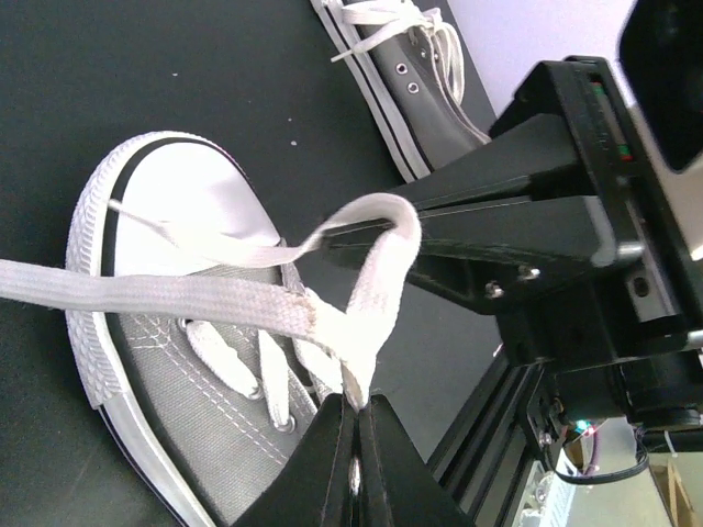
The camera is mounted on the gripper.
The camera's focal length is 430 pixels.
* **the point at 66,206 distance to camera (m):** 0.161
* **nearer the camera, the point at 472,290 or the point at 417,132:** point at 472,290
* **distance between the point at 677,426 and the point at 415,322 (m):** 0.265
